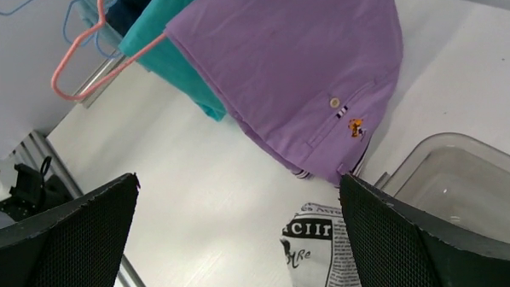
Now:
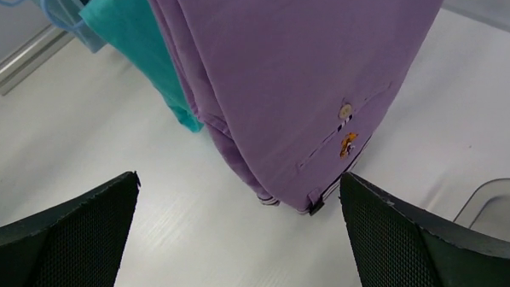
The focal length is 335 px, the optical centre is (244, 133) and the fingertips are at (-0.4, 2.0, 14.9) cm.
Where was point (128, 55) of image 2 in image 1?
[159, 73]
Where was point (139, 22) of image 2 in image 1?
[161, 50]
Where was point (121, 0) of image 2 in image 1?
[143, 35]
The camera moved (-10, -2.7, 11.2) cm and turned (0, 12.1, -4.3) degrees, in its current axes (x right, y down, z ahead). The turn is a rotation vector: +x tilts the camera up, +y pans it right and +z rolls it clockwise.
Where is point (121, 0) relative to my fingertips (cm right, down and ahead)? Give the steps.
In image 1: (143, 35)
Lens distortion: small
With the camera's turn undone = (143, 35) rotated by (0, -12.1, 4.3) degrees = (68, 15)
Disparity in x = 68 - 121 = -53 px
Pixels from centre = 68 - 244 = -176 px
Depth = (focal length * move right - pixels from centre * move ahead) / disparity = (335 * (-10) - (-176) * 11.2) / (-53) = (-3350 - (-1971.2)) / (-53) = -1378.8 / (-53) = 26.0 cm
Right of the camera: about -9.7 cm
Down from the camera: about -10.4 cm
From the fingertips = (right, down, depth) - fingertips = (-9.7, -10.4, 26.0) - (-0.4, 2.0, 14.9) = (-9.3, -12.4, 11.1) cm
Would closing now pinch that exact spot? no
